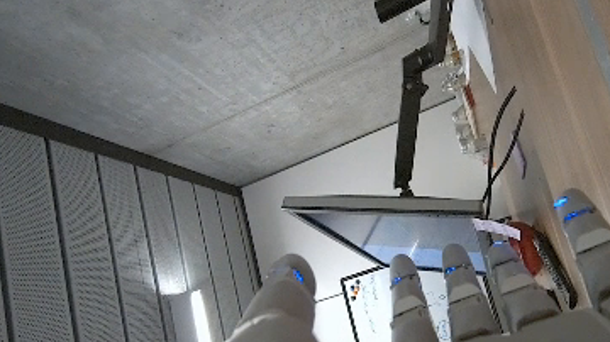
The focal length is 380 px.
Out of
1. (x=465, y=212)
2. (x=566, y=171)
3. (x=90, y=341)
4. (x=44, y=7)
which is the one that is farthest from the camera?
(x=90, y=341)

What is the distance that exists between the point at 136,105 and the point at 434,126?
5.139ft

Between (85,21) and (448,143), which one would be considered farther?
(448,143)

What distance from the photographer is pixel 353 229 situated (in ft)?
2.467

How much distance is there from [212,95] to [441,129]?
131.2 centimetres

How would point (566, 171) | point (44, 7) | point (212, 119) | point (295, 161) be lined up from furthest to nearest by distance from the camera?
point (295, 161) > point (212, 119) > point (44, 7) > point (566, 171)

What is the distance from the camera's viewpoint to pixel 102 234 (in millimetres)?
1722

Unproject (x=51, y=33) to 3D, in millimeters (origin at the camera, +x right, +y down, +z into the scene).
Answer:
(-740, -360, 1377)

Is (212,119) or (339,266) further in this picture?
(339,266)

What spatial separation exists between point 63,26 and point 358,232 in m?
1.121

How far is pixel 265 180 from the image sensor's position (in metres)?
2.671

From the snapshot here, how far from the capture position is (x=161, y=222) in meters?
2.019

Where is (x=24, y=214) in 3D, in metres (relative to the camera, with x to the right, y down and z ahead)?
(-0.955, 0.159, 1.504)

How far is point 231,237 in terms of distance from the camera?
8.009ft

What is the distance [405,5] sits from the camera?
27.00 inches

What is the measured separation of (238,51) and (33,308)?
3.556ft

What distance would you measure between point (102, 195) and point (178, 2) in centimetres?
87.5

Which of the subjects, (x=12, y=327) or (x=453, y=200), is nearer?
(x=453, y=200)

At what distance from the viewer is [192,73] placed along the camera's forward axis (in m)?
1.636

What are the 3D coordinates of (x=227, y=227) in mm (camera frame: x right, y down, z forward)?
(-464, 341, 2453)

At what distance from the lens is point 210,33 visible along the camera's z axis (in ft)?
4.847

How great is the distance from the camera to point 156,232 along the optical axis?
6.454 ft

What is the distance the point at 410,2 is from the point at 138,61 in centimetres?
115.0
